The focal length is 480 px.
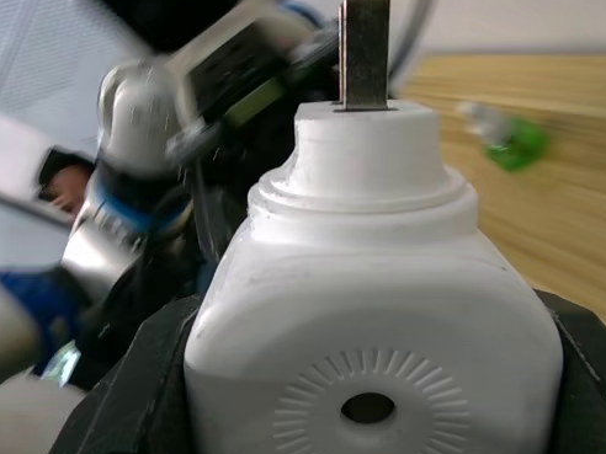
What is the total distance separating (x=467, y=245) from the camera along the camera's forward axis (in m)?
0.068

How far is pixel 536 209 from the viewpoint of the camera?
1.309 feet

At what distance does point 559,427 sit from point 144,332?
0.221 feet

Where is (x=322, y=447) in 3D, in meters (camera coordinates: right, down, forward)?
(0.003, 0.034, 0.072)

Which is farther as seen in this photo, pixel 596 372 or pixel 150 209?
pixel 150 209

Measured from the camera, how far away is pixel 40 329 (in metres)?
0.289

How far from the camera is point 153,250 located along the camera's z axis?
29.8cm

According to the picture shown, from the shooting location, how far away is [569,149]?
1.307 ft

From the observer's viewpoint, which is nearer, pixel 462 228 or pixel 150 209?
pixel 462 228

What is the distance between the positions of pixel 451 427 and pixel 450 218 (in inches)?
1.24

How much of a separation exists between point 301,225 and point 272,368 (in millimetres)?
20

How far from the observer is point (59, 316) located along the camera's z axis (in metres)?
0.299

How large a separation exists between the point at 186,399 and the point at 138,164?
0.219m

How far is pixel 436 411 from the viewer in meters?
0.069

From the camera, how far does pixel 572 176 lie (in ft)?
1.265

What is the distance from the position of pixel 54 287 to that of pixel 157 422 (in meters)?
0.283

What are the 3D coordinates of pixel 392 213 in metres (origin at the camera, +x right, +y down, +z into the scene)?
(0.012, -0.002, 0.066)

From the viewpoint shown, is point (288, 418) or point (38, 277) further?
point (38, 277)

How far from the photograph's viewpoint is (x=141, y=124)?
0.254 metres

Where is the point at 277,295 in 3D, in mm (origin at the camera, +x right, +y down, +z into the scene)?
(-3, 9, 64)
